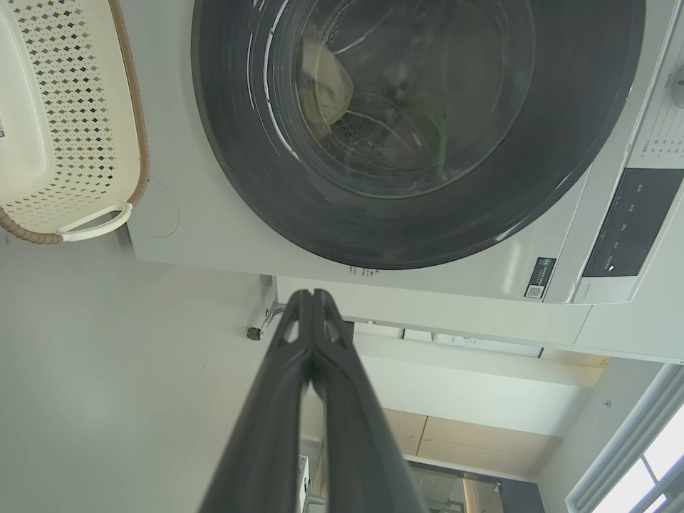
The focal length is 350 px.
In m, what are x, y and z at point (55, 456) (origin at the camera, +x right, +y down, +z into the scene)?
(-0.480, 0.336, 0.502)

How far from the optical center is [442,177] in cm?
50.1

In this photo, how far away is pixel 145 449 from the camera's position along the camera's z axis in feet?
2.489

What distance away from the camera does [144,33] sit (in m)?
0.433

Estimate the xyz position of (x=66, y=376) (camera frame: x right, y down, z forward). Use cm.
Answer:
(-47.4, 20.7, 53.1)

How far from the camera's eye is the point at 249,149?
0.478m

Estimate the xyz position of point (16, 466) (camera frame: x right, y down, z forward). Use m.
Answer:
(-0.481, 0.311, 0.432)

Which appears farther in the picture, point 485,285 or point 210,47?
point 485,285

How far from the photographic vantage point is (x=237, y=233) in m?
0.544

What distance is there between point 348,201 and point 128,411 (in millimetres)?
665

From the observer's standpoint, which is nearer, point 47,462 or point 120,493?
point 47,462

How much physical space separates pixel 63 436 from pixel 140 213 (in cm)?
41.0

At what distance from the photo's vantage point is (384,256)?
19.96 inches

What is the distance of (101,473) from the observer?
24.07 inches

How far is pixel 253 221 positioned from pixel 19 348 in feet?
1.301

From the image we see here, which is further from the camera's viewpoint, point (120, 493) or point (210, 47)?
point (120, 493)

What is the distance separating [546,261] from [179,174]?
56.9 cm

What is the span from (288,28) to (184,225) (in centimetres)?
32.9

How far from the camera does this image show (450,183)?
0.498 meters

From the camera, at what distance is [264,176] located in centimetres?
48.7

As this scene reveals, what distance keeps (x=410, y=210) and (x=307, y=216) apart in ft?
0.485
